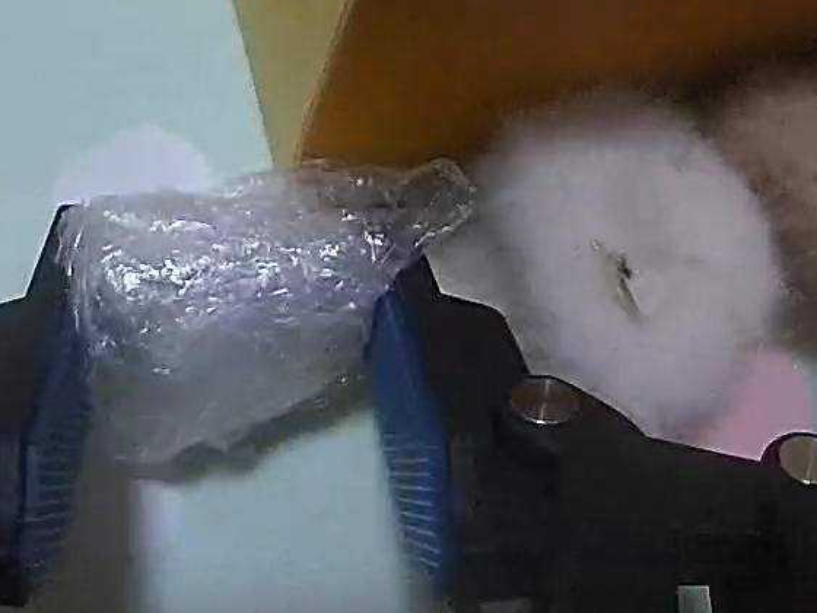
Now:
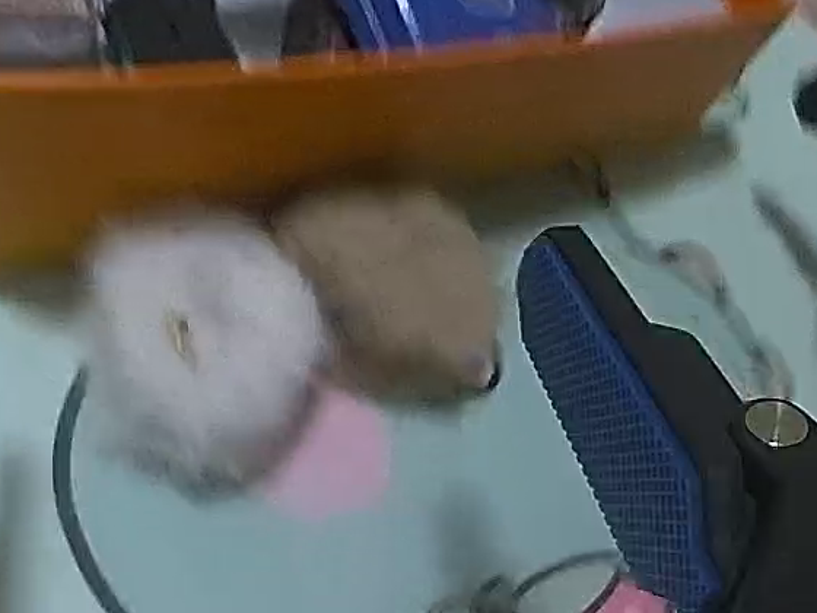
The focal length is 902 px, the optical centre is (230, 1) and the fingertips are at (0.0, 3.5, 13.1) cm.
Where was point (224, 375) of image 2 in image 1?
[673, 330]
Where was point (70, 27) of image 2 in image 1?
out of view
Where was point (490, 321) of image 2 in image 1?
out of view
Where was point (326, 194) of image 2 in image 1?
[764, 81]
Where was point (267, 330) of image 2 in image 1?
[719, 267]
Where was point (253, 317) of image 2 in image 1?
[701, 248]
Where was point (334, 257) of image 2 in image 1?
[789, 166]
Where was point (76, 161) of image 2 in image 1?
[496, 18]
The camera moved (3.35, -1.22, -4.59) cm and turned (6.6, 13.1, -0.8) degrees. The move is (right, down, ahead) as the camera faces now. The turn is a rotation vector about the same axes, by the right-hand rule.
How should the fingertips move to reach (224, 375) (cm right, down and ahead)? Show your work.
In image 1: (673, 330)
Lens distortion: too large to triangulate
Depth by eye ≈ 14.8 cm
Right of the camera ≈ -0.1 cm
Down from the camera ≈ 6.5 cm
From the fingertips = (right, down, depth) - fingertips = (-0.1, 6.5, 14.8) - (0.0, 3.5, 13.1) = (-0.1, 3.0, 1.7) cm
Would the fingertips close on that exact spot? no
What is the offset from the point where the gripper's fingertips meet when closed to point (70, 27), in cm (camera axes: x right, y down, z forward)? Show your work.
In image 1: out of view, so can't triangulate
Depth by eye ≈ 21.0 cm
Right of the camera = (x - centre x) · depth / focal length = (70 - 230) · 21.0 / 902 = -3.7 cm
Down from the camera = (y - centre y) · depth / focal length = (27 - 1) · 21.0 / 902 = 0.6 cm
From the fingertips = (right, down, depth) - fingertips = (-3.7, 0.6, 21.0) - (0.0, 3.5, 13.1) = (-3.7, -2.9, 7.9) cm
Would the fingertips close on that exact spot? no
